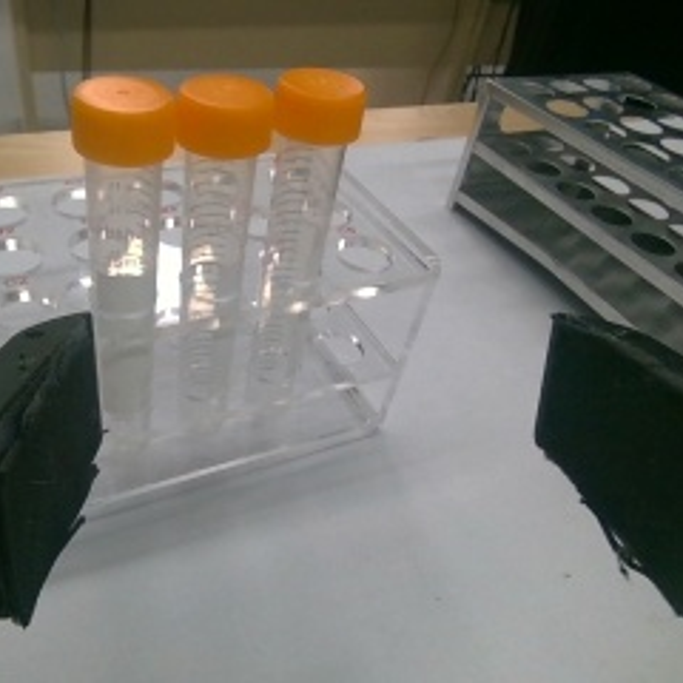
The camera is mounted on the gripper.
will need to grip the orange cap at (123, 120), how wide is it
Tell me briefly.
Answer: 0.02 m or so.
